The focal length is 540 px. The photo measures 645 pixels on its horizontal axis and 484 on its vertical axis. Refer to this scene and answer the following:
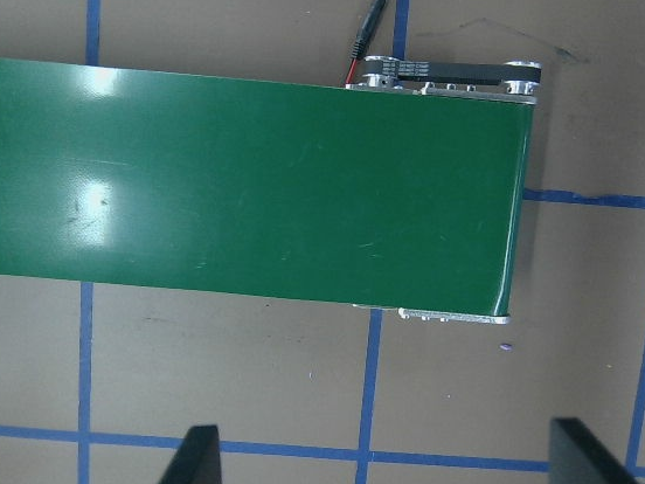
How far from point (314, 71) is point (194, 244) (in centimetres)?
16.6

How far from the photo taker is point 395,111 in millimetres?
366

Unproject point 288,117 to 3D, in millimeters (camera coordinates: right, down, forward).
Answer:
(-24, -85, 369)

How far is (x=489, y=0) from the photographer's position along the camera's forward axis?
416mm

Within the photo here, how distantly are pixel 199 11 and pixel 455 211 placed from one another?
252mm

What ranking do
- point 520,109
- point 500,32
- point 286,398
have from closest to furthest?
1. point 520,109
2. point 500,32
3. point 286,398

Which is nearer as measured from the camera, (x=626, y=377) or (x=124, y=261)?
(x=124, y=261)

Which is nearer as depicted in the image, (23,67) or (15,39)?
(23,67)

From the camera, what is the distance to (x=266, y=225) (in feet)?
1.256

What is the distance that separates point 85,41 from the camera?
0.430 meters

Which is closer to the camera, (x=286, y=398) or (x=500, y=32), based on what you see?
(x=500, y=32)

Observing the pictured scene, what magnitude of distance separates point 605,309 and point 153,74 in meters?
0.404

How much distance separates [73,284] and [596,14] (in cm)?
47.9

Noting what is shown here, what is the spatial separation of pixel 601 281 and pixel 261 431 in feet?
1.049

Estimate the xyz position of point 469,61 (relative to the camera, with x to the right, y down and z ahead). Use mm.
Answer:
(117, -144, 424)

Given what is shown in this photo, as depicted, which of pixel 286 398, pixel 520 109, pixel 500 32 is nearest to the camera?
pixel 520 109

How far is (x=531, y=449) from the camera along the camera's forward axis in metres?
0.475

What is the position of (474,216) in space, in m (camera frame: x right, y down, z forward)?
(0.108, -0.018, 0.377)

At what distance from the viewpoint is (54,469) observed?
1.606ft

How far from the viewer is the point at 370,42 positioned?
423 millimetres

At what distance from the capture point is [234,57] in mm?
428

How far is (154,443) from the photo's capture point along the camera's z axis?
483 mm

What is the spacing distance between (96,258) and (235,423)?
0.625ft
